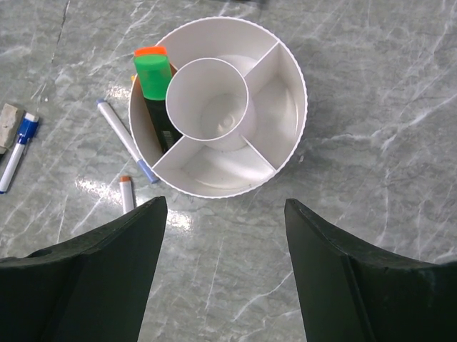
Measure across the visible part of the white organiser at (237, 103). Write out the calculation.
True span ≈ 14.8 cm
Edge pixels: (170, 185), (268, 31)
Apparent span = √((268 − 170)² + (185 − 31)²) = 183 px
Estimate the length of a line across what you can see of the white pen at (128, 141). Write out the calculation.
True span ≈ 12.2 cm
Edge pixels: (99, 100), (156, 181)
Apparent span = √((156 − 99)² + (181 − 100)²) = 99 px
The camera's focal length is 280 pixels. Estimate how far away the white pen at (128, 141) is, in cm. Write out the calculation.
Depth = focal length × true span ÷ apparent span = 280 × 12.2 ÷ 99 = 34.5 cm
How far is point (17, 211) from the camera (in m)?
0.363
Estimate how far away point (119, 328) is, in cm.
9.1
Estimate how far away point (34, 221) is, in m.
0.360
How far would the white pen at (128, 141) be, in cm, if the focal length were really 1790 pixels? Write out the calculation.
Depth = focal length × true span ÷ apparent span = 1790 × 12.2 ÷ 99 = 220.6 cm
